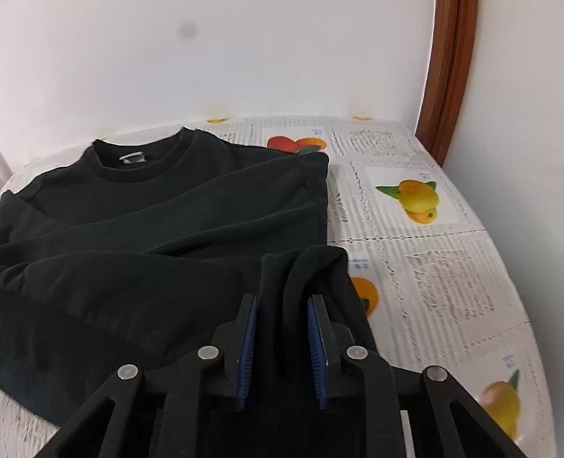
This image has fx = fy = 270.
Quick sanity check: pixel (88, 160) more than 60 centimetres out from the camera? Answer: No
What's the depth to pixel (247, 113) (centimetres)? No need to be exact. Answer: Approx. 40 centimetres
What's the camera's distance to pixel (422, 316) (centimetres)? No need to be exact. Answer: Approx. 18 centimetres
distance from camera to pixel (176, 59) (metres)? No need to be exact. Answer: Approx. 0.33 metres
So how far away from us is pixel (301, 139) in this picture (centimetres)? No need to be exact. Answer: Approx. 36 centimetres
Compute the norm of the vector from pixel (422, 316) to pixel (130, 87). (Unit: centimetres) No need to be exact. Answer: Approx. 50 centimetres
